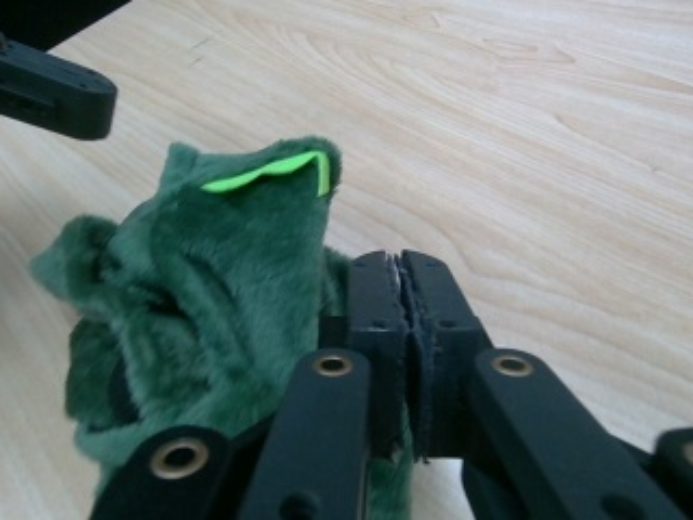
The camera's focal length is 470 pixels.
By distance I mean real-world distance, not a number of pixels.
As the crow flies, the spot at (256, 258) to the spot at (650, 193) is 192 millimeters.
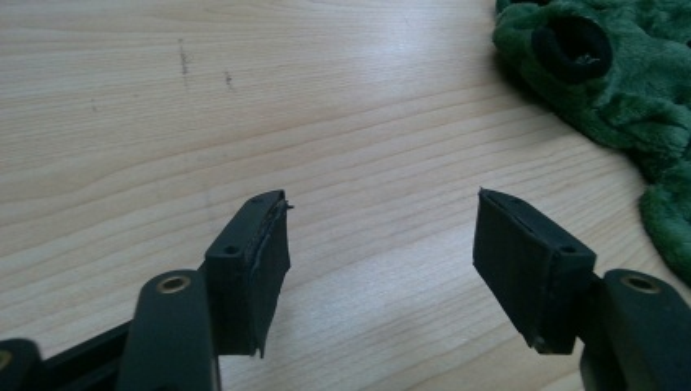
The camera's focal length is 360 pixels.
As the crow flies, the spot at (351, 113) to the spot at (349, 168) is 35 millimeters.
